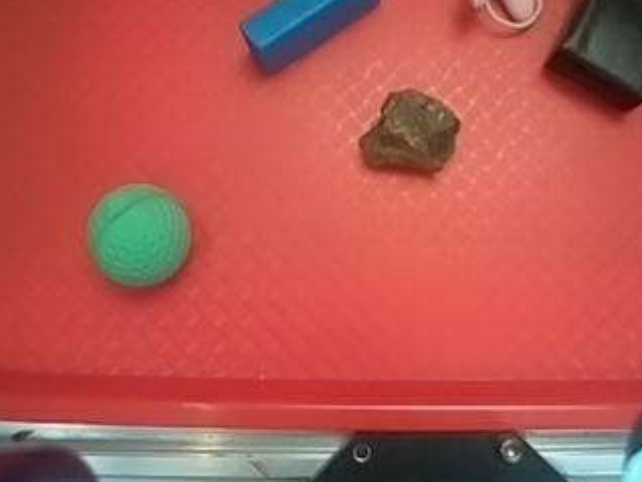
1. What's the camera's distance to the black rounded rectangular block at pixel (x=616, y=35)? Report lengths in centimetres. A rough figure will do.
27 centimetres
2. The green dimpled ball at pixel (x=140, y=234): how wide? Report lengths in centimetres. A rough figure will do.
4 centimetres
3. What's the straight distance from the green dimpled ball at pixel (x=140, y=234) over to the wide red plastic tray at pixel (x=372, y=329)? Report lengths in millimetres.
101 millimetres
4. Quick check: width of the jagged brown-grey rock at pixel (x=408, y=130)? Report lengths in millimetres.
33 millimetres
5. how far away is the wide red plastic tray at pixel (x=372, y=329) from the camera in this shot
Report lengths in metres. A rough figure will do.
0.28 metres
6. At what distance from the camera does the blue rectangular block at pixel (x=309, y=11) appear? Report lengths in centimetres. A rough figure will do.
26 centimetres
